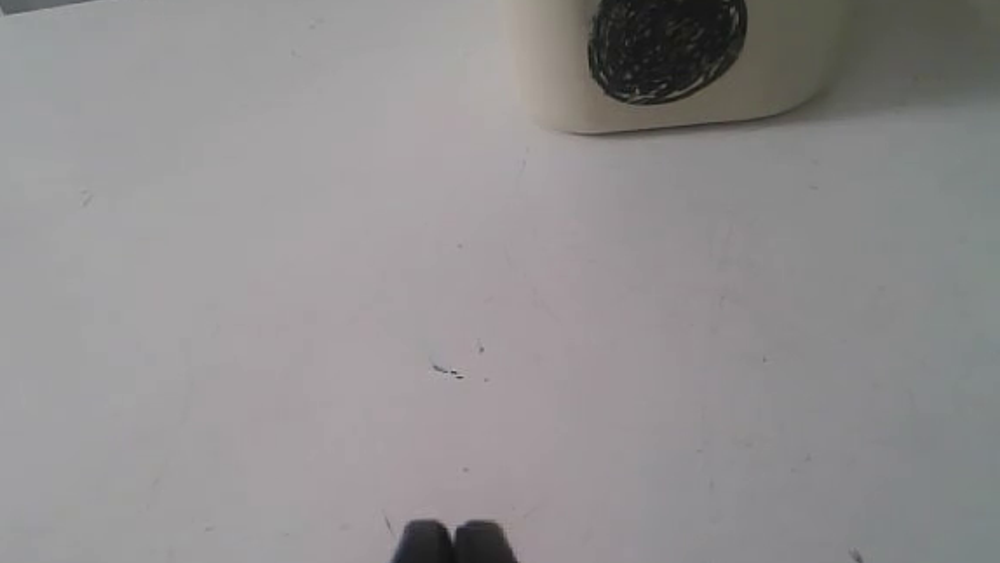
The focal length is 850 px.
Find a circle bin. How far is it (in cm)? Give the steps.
Pixel: (668, 47)
Opposite edges: (514, 54), (837, 54)
Size in the image = 837 − 514 = 323 px
Real size ≈ 16.1 cm
Distance = focal length × real size ÷ size in the image = 850 × 16.1 ÷ 323 = 42.4 cm
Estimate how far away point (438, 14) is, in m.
0.592
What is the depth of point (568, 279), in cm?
38.2
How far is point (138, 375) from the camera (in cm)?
38.3
